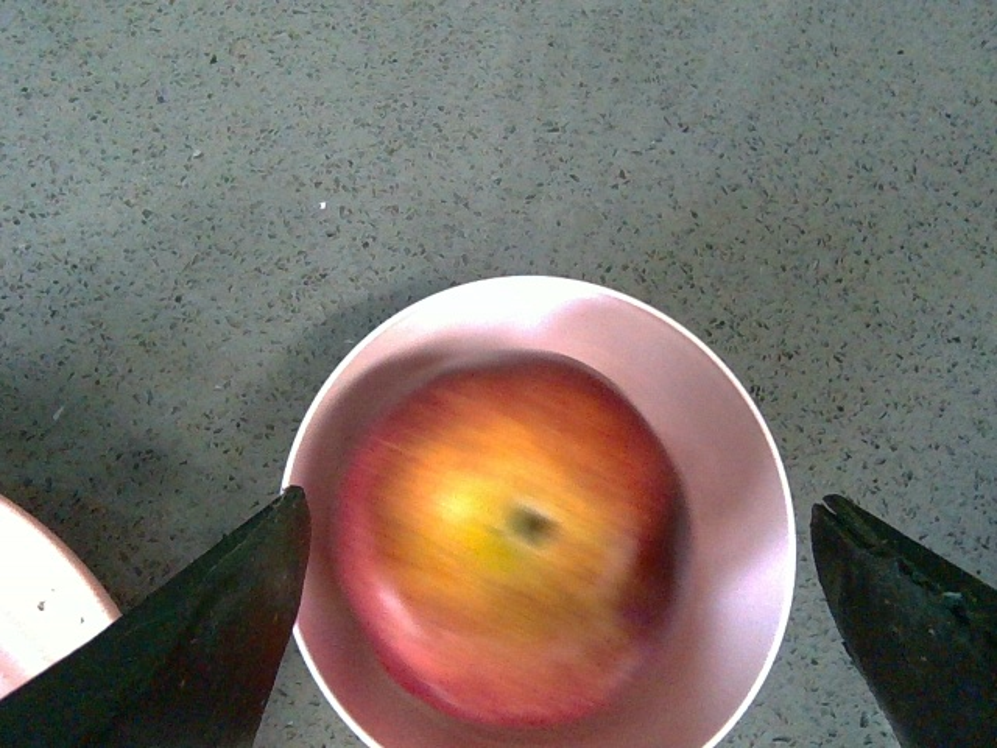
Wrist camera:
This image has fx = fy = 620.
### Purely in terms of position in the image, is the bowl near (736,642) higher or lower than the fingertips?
Lower.

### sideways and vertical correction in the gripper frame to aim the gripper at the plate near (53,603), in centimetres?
Left by 11.2 centimeters / down by 4.7 centimeters.

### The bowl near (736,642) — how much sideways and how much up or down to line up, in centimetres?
Right by 3.8 centimeters / down by 3.5 centimeters.

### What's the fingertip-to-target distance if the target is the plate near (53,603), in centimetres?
12.3 centimeters.

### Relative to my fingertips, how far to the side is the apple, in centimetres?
Left by 0.7 centimeters.

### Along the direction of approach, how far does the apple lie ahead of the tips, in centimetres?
0.8 centimeters.

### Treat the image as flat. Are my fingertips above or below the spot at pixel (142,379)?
Below.

